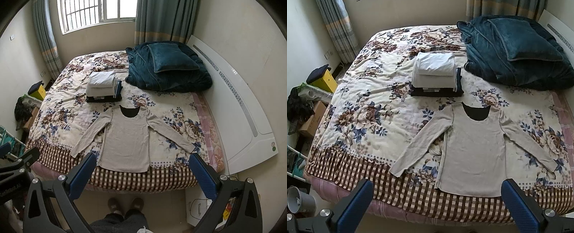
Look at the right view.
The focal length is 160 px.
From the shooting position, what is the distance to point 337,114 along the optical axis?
0.882 metres

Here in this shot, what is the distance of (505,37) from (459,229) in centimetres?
129.9

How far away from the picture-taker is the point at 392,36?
1339 millimetres

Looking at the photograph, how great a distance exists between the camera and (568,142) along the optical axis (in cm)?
63.8

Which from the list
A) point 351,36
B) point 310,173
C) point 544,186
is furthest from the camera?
point 351,36

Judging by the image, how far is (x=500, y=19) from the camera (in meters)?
0.978

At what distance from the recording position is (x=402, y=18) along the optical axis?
149.4cm

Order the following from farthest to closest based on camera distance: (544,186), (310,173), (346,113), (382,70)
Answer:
(382,70) > (346,113) > (310,173) > (544,186)

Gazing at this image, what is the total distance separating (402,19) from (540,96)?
1.580 meters

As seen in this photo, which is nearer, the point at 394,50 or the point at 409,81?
the point at 409,81

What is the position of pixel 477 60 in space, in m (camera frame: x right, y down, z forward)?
(0.303, -0.370, 0.934)

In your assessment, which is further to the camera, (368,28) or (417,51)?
(368,28)

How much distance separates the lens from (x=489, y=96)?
0.851 meters

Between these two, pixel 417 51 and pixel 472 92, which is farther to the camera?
pixel 417 51

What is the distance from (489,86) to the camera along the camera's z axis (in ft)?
2.914

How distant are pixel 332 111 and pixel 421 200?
82.0 cm

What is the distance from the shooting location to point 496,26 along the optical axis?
952 millimetres

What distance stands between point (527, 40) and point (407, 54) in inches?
33.82

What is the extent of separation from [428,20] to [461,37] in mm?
582

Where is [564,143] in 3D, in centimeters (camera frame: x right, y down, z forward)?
(78.1, 13.0, 64.1)

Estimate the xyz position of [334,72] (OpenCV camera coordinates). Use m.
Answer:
(-1.339, -0.655, 1.816)

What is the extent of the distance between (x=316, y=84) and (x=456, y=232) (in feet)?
6.326

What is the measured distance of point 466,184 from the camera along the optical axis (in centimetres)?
58.7
